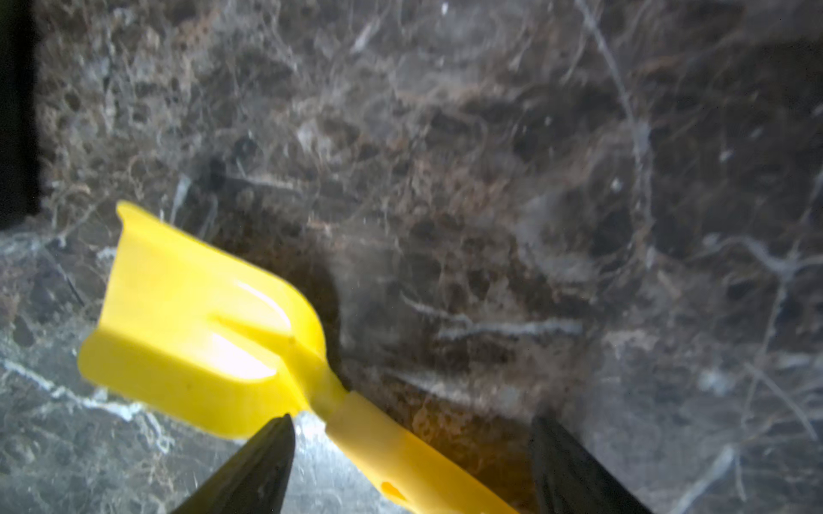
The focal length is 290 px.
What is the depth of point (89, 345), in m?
0.112
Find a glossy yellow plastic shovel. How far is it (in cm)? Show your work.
Location: (200, 320)
Endpoints: (106, 290), (466, 472)
Span in the image = sqrt((466 - 106)^2 + (472 - 290)^2) = 403 px
Real span ≈ 15.2 cm
Depth = focal length * real span / span in the image = 290 * 15.2 / 403 = 10.9 cm
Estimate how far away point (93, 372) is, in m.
0.110
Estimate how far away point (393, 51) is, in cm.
10.0
